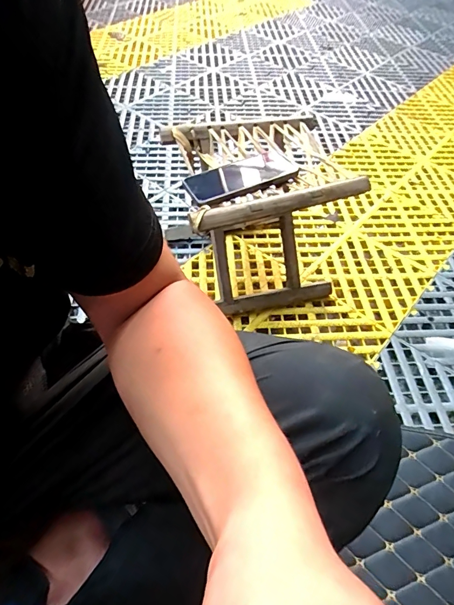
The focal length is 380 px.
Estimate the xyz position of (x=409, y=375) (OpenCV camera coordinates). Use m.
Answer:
(0.319, 0.128, 0.669)

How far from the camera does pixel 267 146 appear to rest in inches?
25.50

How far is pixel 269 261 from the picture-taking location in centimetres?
80.9

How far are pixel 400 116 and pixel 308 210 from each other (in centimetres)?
69.5

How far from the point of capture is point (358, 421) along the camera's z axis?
261 mm

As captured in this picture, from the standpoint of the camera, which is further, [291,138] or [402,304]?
[402,304]

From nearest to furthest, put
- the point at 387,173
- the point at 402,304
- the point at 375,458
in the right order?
the point at 375,458
the point at 402,304
the point at 387,173

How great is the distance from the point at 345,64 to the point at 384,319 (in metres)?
1.30

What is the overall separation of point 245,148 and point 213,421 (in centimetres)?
55.2

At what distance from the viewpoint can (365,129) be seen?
120.0 centimetres

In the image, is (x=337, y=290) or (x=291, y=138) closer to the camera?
(x=291, y=138)

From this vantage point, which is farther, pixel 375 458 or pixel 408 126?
pixel 408 126

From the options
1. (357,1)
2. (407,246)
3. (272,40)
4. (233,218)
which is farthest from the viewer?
(357,1)

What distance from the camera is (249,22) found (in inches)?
73.00

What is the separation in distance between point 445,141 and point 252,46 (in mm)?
942

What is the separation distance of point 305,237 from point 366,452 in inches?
25.88

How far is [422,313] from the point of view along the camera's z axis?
0.75m

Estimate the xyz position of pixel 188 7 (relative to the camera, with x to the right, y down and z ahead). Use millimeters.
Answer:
(-195, -1493, 1940)

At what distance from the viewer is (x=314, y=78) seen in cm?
140.0

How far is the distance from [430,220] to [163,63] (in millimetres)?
1178

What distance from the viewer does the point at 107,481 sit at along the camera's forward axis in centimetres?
33.8

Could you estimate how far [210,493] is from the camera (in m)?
0.18

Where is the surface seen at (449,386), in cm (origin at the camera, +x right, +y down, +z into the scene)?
(37.9, 14.2, 65.1)
